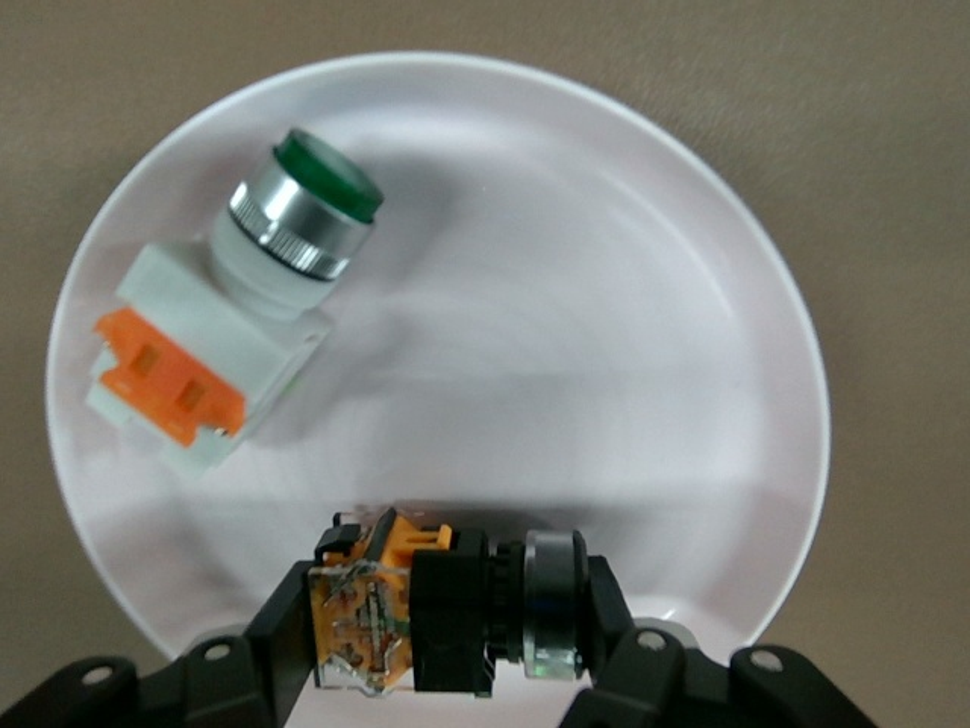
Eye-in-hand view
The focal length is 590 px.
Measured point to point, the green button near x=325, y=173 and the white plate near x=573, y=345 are 2.7 inches apart.
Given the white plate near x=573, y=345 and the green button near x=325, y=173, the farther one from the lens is the white plate.
